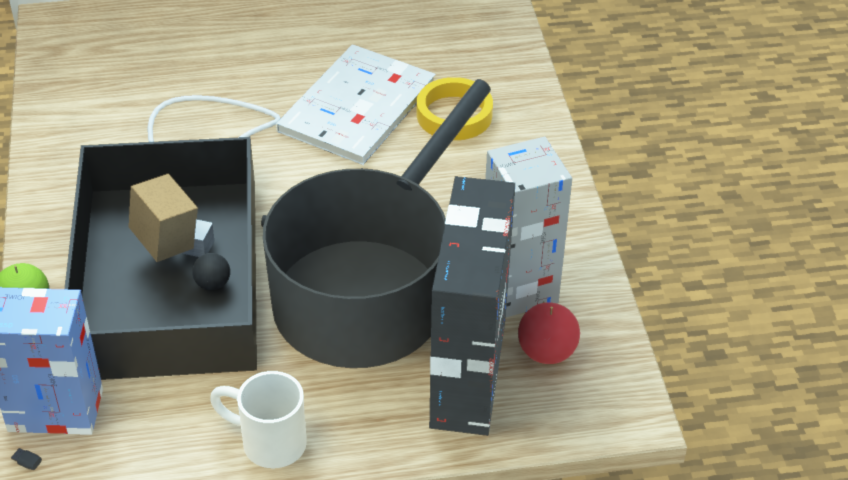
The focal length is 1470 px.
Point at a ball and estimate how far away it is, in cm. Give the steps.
Position in the image: (211, 271)
Opposite edges: (198, 285), (224, 258)
Size in the image = √((224 − 198)² + (285 − 258)²) = 37 px
True size ≈ 4.2 cm
Depth = focal length × true size ÷ size in the image = 1470 × 4.2 ÷ 37 = 166.9 cm
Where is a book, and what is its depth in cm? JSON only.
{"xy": [355, 104], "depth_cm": 189.5}
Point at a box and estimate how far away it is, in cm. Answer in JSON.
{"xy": [534, 220], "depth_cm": 156.1}
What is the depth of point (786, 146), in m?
3.009
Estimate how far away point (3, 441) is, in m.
1.529
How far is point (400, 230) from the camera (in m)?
1.705
